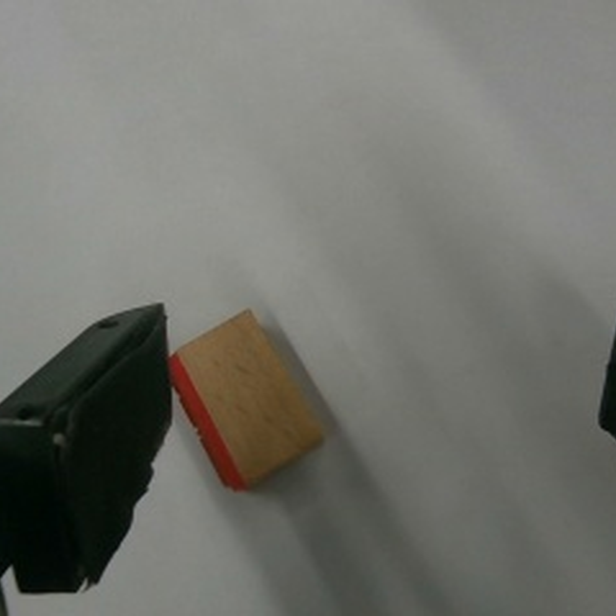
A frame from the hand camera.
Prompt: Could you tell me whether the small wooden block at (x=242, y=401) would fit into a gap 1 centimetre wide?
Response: No.

